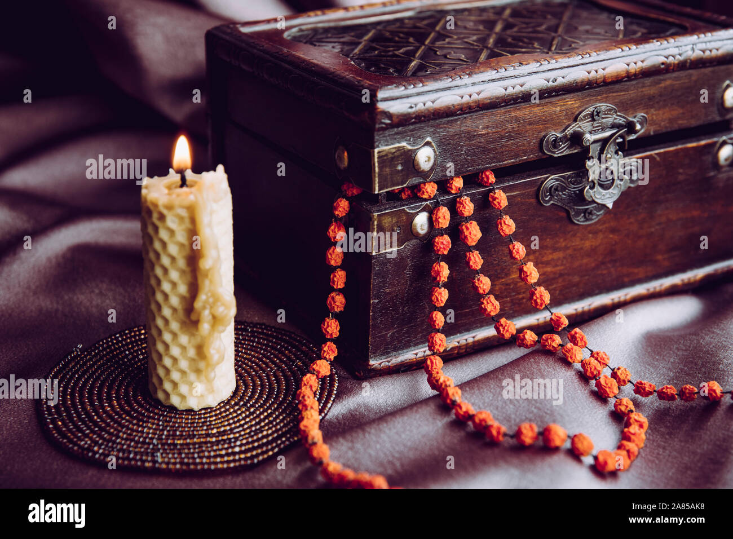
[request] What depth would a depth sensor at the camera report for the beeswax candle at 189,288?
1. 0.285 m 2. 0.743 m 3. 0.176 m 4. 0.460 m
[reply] 4
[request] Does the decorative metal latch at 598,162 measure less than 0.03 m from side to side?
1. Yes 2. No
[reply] 2
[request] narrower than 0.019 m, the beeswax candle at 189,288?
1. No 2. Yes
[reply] 1
